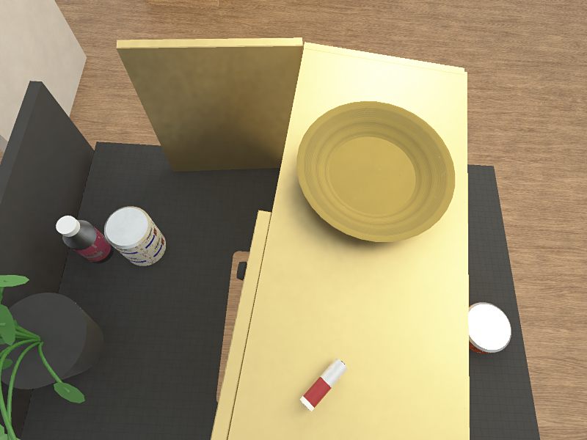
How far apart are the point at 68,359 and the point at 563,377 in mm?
1480

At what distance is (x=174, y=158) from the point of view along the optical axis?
76.1 centimetres

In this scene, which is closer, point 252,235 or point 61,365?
point 61,365

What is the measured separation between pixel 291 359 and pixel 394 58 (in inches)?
15.60

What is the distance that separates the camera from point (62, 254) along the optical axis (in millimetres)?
776

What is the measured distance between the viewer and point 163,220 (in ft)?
2.531

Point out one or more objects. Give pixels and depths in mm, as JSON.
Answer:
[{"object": "can", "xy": [135, 235], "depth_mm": 643}, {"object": "battery", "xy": [323, 384], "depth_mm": 361}, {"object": "bottle", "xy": [84, 239], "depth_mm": 645}]

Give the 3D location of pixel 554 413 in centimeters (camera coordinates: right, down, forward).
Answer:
(84.1, 62.6, 129.8)

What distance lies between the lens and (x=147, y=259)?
2.319 feet

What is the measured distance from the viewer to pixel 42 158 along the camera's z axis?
69.4 centimetres

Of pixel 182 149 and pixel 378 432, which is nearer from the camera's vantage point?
pixel 378 432

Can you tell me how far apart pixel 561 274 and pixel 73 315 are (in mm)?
1581

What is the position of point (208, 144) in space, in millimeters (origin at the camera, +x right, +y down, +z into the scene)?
(-154, -137, 725)

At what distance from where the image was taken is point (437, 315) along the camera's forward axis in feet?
1.325

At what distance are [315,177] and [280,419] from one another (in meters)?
0.242

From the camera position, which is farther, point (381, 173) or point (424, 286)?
point (381, 173)

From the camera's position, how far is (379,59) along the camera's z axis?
524 millimetres

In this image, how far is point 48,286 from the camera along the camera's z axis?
732mm
